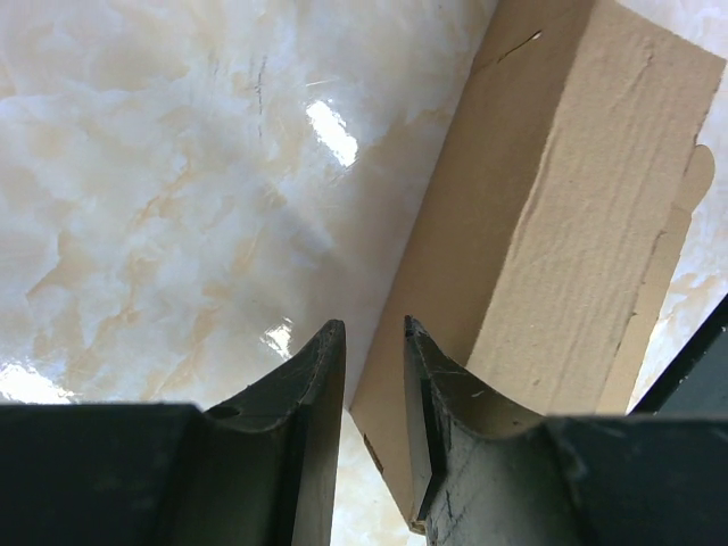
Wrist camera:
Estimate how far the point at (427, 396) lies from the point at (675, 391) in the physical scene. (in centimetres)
32.6 cm
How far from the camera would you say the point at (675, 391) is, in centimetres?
32.5 cm
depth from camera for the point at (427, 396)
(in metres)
0.089 m
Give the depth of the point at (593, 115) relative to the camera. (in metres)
0.136 m
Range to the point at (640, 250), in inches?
5.8 in
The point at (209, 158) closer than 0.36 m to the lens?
yes
